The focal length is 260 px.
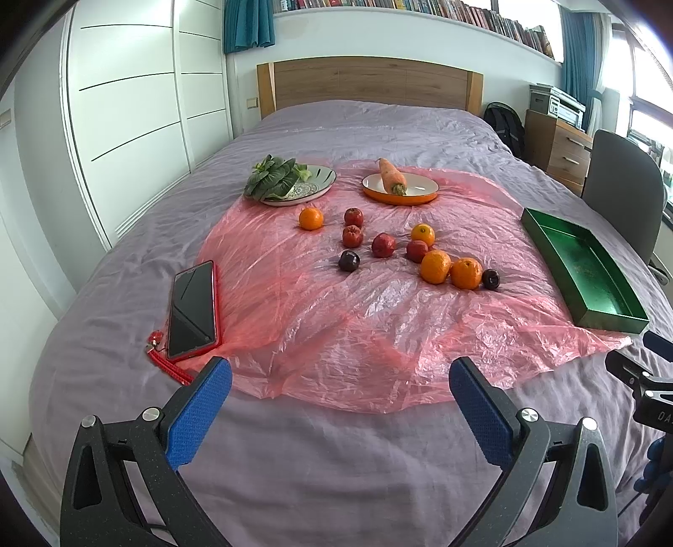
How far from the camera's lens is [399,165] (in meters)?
0.657

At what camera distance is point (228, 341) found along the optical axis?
0.841ft

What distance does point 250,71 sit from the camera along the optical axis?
1304 millimetres

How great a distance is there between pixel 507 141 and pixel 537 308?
1.691 meters

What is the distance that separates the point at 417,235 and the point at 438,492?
1.065 ft

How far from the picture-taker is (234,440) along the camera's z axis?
0.585 feet

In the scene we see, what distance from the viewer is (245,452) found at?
17.1 centimetres

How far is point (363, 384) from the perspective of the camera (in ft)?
0.690

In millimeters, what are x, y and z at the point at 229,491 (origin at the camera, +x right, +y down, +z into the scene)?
(-86, 165, 143)

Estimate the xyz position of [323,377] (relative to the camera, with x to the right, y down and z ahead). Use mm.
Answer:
(-13, 82, 218)

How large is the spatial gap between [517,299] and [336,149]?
710 millimetres

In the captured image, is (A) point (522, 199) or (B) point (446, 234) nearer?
(B) point (446, 234)

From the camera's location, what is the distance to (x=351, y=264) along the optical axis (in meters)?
0.328

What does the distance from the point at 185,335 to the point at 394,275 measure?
26.6 cm

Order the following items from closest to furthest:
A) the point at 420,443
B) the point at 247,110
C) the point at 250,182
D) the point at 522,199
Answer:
the point at 420,443, the point at 250,182, the point at 522,199, the point at 247,110

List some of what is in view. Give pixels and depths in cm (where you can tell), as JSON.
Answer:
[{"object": "pink plastic sheet", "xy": [337, 320], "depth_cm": 26.4}, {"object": "empty green tray", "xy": [589, 269]}, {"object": "red-cased phone", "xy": [194, 309], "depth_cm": 29.0}, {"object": "carrot", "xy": [396, 179], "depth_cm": 47.9}]

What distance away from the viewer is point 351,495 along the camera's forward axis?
145mm
